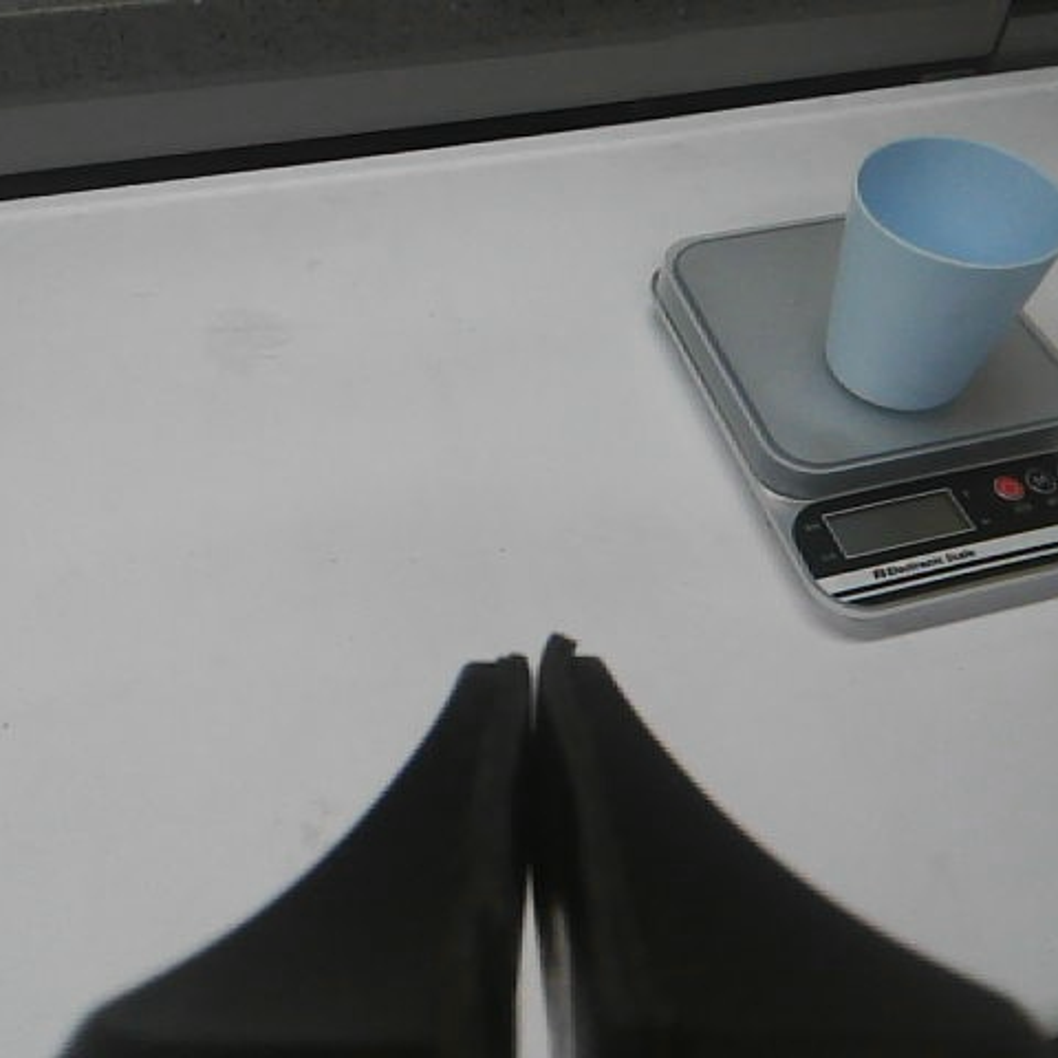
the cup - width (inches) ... 2.8
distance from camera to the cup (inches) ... 16.6
